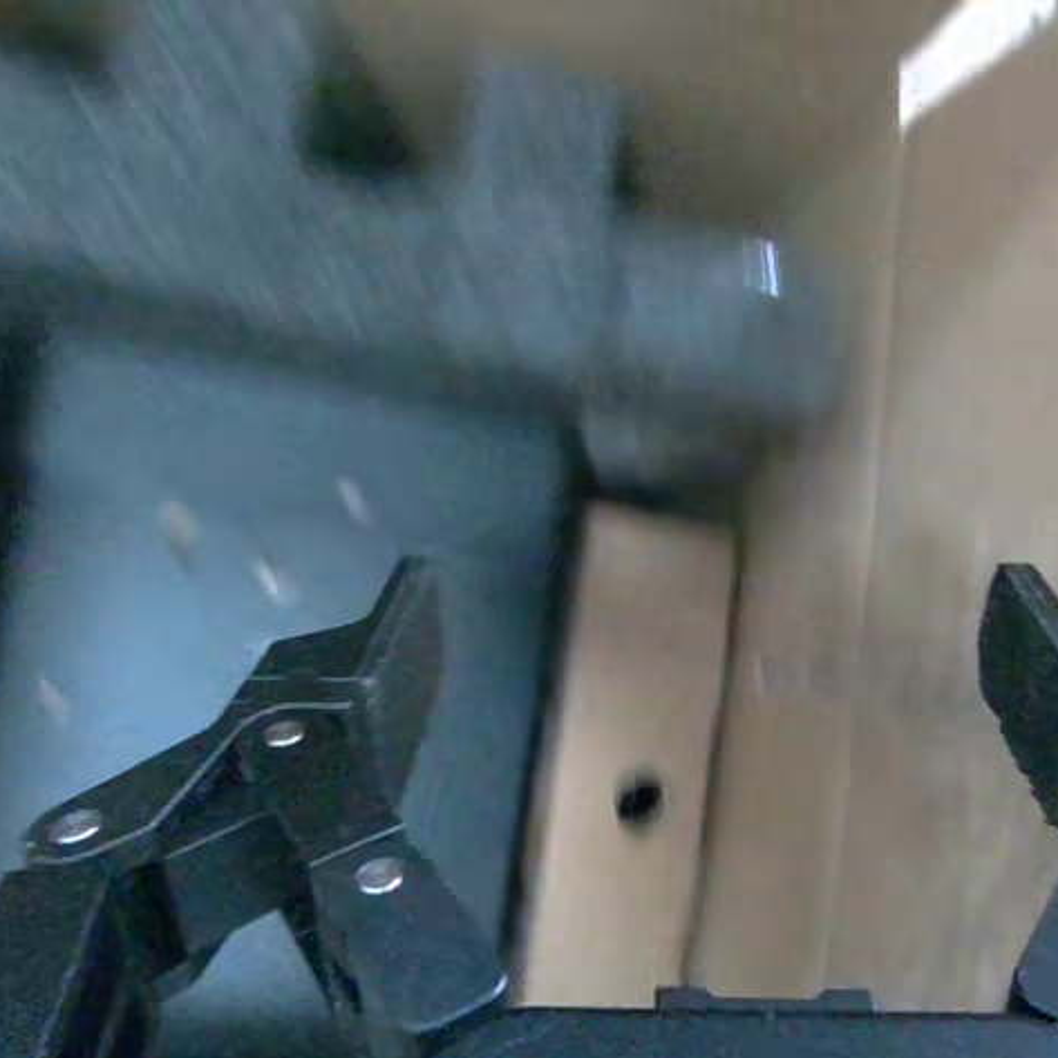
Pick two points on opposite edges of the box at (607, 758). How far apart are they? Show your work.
Real span ≈ 5.7 cm
Edge pixels: (543, 750), (705, 772)
Span in the image = sqrt((705 - 543)^2 + (772 - 750)^2) = 163 px
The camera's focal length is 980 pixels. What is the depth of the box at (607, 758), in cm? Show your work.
Depth = focal length * real span / span in the image = 980 * 5.7 / 163 = 34.3 cm
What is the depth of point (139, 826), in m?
0.094
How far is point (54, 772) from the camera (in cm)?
29.8
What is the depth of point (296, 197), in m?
0.252
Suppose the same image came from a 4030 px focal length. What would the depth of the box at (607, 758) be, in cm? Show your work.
Depth = focal length * real span / span in the image = 4030 * 5.7 / 163 = 140.9 cm
